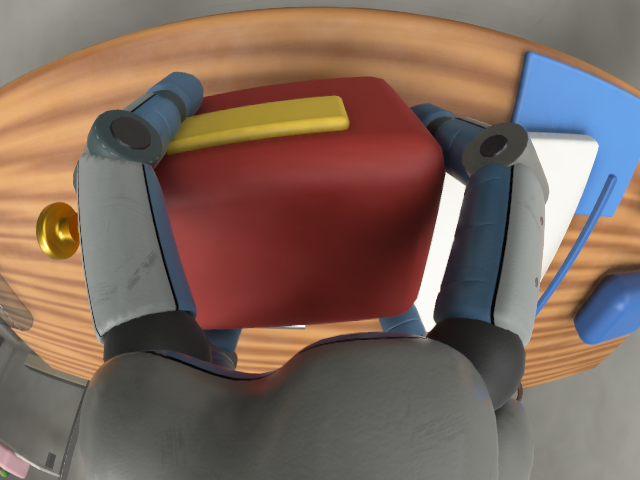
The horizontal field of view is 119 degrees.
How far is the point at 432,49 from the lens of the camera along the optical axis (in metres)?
0.193

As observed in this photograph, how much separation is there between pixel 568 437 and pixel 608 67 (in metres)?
2.282

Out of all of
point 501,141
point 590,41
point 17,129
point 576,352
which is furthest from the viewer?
point 590,41

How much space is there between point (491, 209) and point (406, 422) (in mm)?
51

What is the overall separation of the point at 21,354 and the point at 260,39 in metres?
4.886

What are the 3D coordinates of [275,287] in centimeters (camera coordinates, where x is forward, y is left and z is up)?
(11.4, 1.7, -1.8)

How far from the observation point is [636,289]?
309 mm

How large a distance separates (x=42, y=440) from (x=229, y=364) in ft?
13.033

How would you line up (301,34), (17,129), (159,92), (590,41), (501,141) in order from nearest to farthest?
(501,141), (159,92), (301,34), (17,129), (590,41)

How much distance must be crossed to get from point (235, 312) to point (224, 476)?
99 mm

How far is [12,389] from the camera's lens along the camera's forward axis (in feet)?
7.040

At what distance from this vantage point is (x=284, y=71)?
208 mm

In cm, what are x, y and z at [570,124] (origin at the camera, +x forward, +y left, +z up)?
(20.9, -23.6, 10.9)

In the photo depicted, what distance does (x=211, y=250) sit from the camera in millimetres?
99

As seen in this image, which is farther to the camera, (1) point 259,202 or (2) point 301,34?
(2) point 301,34

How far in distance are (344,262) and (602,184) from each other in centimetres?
35.5

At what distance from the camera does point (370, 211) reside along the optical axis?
90mm

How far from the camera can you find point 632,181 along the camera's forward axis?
0.250 metres

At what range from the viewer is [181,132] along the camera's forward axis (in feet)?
0.299

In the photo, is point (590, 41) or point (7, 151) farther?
point (590, 41)

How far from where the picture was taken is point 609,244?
32.0 centimetres

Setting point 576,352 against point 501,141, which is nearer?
point 501,141

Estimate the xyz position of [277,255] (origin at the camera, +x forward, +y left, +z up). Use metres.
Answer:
(0.102, 0.014, -0.005)
